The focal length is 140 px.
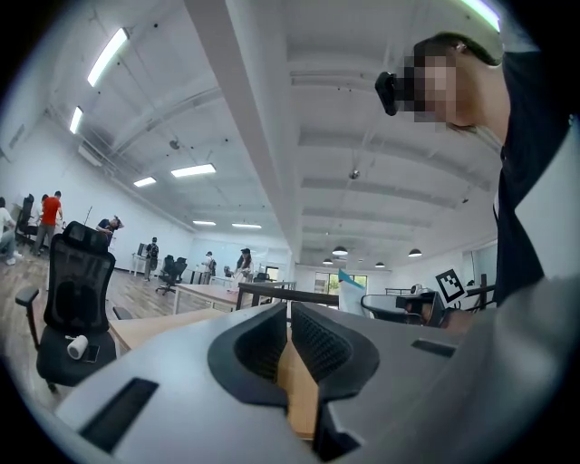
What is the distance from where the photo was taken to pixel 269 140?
1133 millimetres

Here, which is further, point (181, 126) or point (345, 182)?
point (345, 182)

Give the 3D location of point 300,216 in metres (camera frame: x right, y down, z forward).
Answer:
(0.411, -0.694, 5.436)

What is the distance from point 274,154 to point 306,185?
268.3 cm

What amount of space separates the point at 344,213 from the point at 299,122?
12.057 ft

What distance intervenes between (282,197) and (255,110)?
1.307 metres

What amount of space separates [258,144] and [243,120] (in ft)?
0.832

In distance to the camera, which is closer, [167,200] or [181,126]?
[181,126]

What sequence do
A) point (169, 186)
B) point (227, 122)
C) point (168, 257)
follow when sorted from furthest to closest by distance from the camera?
point (168, 257) > point (169, 186) > point (227, 122)

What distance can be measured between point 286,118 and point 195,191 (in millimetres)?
4878

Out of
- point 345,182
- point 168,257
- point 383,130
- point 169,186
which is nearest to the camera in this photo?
point 383,130

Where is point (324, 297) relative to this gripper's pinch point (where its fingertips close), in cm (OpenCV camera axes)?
(26.5, 45.2, 89.4)

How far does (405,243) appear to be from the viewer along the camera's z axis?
19.824 feet

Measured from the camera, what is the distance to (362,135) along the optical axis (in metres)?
2.209

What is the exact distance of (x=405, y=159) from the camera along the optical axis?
219.7 cm

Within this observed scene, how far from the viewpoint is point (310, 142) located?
8.108ft

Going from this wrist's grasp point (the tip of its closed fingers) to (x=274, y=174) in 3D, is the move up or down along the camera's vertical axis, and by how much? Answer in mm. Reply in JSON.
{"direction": "up", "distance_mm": 722}

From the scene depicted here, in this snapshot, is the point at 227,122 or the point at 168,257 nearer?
the point at 227,122

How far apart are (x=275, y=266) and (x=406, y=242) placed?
6.800 metres

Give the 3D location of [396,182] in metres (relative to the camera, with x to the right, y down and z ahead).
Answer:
(3.040, -1.459, 3.223)

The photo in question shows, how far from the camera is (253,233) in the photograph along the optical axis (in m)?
6.692

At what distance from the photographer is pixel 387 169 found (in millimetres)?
2870

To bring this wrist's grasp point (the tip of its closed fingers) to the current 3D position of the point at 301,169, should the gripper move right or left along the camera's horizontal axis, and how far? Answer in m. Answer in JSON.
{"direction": "right", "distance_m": 0.291}

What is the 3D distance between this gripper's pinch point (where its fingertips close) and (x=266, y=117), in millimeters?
1379

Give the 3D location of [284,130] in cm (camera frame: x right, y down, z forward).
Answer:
(-8.0, -138.7, 158.3)

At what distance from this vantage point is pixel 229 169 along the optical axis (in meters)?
3.697

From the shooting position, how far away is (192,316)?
2.355 ft
